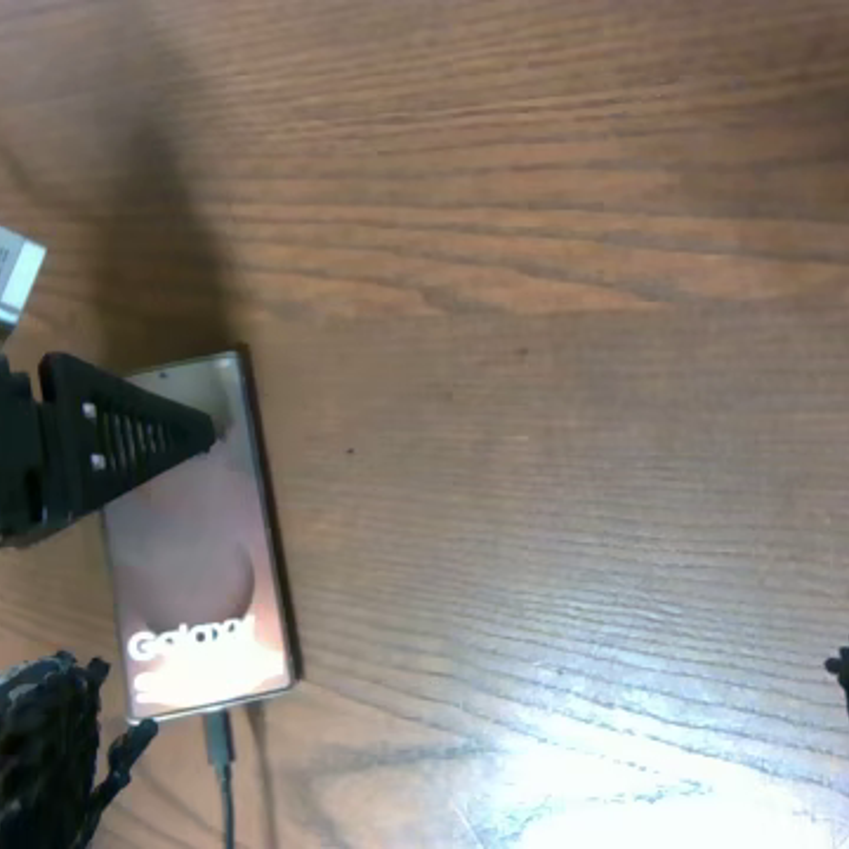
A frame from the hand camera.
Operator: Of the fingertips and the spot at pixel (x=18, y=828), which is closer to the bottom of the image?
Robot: The spot at pixel (x=18, y=828).
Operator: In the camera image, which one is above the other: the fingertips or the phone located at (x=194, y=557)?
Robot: The phone located at (x=194, y=557).
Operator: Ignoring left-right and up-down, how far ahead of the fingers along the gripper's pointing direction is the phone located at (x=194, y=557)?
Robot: Approximately 23.8 cm.
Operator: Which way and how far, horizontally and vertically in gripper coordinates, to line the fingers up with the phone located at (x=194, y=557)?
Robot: 12.4 cm to the left; 14.3 cm down.
